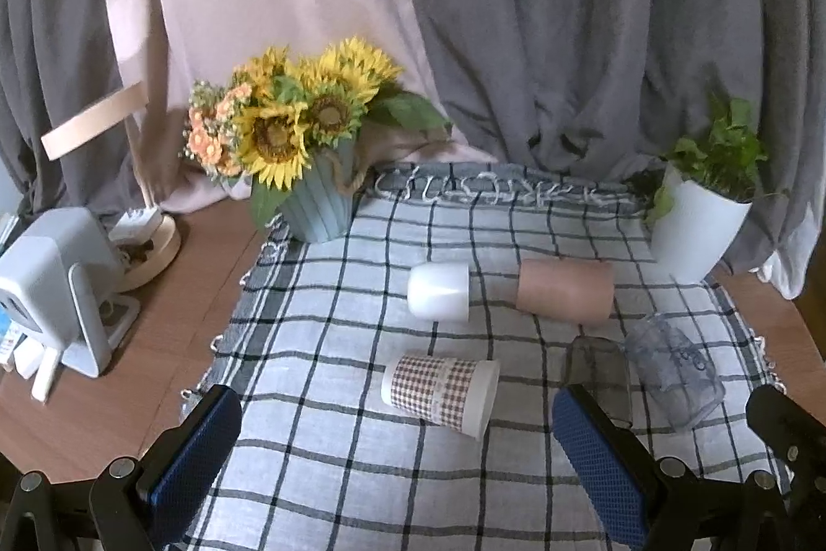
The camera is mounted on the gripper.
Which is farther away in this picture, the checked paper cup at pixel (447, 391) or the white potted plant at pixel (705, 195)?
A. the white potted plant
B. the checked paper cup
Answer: A
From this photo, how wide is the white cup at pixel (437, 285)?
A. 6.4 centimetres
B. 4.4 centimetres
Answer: A
